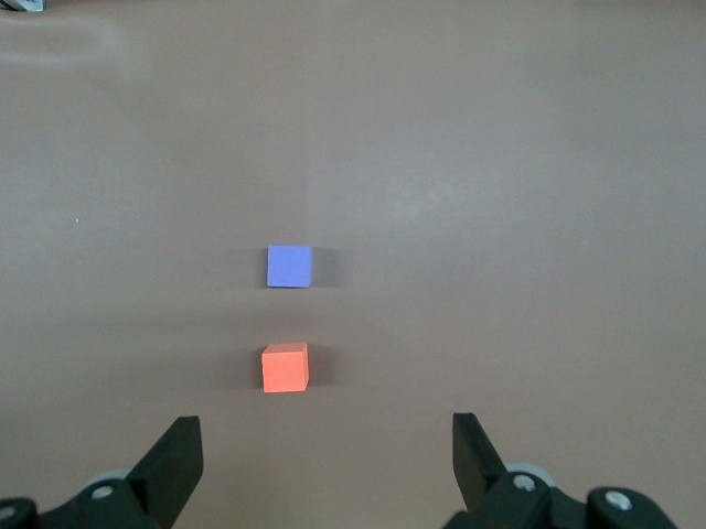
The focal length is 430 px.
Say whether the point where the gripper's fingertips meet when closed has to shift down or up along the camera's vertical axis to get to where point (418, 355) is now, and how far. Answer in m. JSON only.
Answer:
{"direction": "down", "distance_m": 0.088}

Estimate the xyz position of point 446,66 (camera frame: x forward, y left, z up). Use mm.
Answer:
(672, -143, 316)

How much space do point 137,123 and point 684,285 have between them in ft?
3.05

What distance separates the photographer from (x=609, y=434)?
71.8cm

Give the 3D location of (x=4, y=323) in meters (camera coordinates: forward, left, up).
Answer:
(0.696, 0.578, -0.094)

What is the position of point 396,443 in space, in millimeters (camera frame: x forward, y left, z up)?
(717, -69, -299)

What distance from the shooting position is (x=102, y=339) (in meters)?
0.70

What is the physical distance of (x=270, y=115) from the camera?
676 millimetres

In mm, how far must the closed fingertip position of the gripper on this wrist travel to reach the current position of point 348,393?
568

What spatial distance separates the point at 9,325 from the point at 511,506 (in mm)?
854

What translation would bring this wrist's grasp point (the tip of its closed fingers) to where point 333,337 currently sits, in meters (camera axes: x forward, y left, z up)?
(0.540, 0.026, -0.058)

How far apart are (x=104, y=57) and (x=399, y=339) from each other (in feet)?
2.14

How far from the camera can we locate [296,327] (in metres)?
0.70

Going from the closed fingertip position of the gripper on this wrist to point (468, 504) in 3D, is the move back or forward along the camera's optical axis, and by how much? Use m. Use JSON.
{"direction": "back", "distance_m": 0.030}

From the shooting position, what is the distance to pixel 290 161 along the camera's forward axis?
0.68 m

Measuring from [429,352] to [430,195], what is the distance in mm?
257

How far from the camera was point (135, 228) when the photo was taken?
687 mm

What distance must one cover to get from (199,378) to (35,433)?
0.29 m

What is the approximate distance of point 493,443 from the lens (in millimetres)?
718

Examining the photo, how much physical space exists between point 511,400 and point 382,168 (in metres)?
0.44

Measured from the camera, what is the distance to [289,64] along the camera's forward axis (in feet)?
2.20

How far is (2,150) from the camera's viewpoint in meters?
0.68
